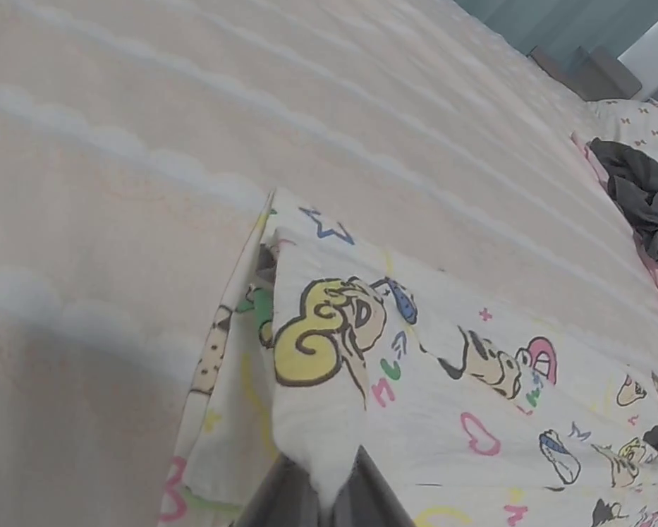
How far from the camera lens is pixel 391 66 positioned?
330 millimetres

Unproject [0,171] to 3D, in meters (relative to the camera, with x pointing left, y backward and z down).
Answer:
(0.124, -0.105, -0.034)

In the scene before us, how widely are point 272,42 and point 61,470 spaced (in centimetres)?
28.0

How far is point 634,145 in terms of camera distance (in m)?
0.94

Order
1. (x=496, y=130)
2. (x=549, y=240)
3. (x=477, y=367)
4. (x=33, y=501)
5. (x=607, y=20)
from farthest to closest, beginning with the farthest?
(x=607, y=20) > (x=496, y=130) > (x=549, y=240) > (x=477, y=367) > (x=33, y=501)

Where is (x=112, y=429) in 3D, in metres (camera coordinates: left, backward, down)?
(0.062, -0.091, 0.048)

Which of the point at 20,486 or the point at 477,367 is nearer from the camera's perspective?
the point at 20,486

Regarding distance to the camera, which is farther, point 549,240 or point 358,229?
point 549,240

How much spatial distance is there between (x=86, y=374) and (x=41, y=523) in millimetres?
45

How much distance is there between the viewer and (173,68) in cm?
17.9

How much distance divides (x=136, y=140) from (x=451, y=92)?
355 millimetres

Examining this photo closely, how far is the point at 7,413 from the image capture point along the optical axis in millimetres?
77

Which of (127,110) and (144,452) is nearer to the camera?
(144,452)

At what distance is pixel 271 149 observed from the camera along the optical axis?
18.4 cm

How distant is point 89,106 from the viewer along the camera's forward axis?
14.0 cm

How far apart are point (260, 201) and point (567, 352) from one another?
20.5 centimetres

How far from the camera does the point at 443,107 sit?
341mm

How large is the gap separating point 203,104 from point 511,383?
0.21 m

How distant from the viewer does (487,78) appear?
0.51 metres

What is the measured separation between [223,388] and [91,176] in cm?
9.6

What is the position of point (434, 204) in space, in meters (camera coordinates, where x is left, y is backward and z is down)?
(-0.069, -0.233, -0.038)

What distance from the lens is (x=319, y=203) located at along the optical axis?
180 mm

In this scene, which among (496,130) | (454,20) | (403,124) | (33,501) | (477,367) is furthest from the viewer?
(454,20)
